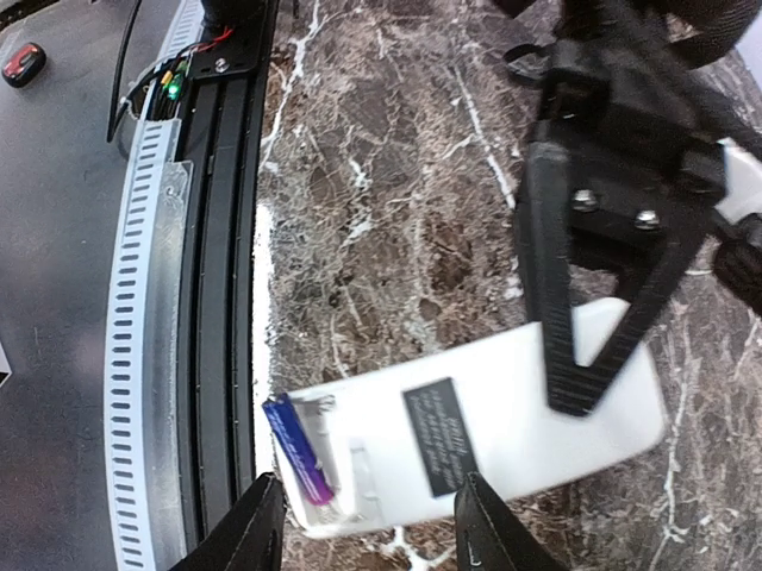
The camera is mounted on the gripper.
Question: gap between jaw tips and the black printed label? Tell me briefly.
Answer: Around 3.5 cm to the black printed label.

